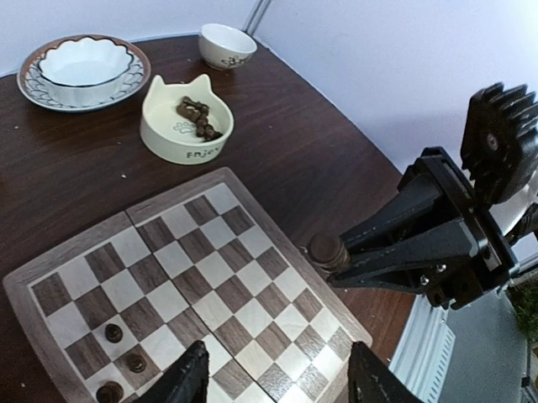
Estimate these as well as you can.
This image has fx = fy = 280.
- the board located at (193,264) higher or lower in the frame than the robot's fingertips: higher
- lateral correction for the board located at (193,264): left
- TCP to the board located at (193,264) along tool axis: 15.4 centimeters
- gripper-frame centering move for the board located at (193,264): 8.3 centimeters to the left / 7.1 centimeters down
